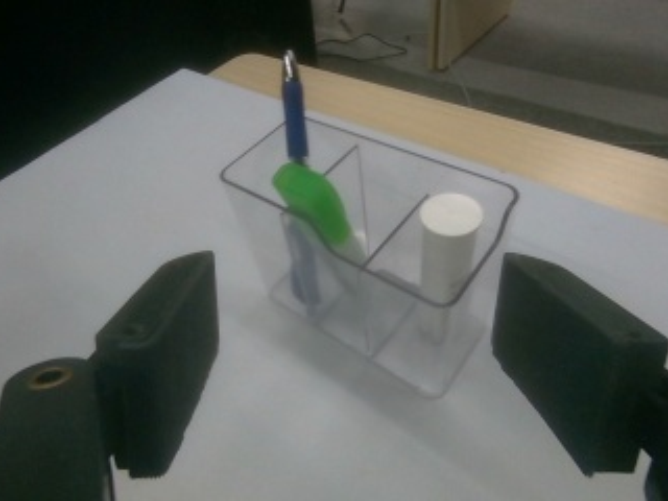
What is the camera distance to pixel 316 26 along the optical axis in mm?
2218

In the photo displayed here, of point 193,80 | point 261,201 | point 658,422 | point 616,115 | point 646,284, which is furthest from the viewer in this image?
point 616,115

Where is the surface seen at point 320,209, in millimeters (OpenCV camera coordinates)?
(-6, -17, 191)

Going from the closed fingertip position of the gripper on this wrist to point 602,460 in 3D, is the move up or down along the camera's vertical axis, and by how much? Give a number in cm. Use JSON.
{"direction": "down", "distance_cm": 2.7}

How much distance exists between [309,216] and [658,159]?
1.083ft

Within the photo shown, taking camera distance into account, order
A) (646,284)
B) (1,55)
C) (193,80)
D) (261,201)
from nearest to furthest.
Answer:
(261,201) < (646,284) < (193,80) < (1,55)

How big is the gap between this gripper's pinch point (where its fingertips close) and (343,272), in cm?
9.3

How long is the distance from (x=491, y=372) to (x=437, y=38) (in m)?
1.712

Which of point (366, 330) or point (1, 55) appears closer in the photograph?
point (366, 330)

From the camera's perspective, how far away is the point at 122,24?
0.898 m

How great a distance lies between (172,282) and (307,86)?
0.479 m

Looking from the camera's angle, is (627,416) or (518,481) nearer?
(627,416)

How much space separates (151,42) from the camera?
3.205ft

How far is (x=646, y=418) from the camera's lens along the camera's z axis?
0.070 meters

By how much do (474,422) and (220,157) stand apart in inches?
12.02

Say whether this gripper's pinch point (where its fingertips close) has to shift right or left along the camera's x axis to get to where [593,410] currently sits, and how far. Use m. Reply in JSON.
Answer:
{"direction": "right", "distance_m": 0.037}

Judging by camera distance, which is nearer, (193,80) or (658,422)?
(658,422)

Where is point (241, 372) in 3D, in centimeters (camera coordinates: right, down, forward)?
(-5.5, 7.2, 26.4)

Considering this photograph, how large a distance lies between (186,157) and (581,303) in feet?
1.302

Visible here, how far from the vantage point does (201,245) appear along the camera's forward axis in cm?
34.0

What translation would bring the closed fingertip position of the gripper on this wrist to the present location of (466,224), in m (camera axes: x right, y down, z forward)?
(0.053, -0.018, 0.085)

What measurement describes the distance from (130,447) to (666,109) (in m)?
1.873

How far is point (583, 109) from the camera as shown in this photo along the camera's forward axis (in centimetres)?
155.1

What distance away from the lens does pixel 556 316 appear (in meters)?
0.081

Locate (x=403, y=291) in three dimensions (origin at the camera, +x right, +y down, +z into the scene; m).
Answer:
(0.028, 0.016, 0.184)

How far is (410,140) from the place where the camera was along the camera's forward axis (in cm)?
39.7

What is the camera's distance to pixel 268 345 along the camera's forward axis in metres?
0.275
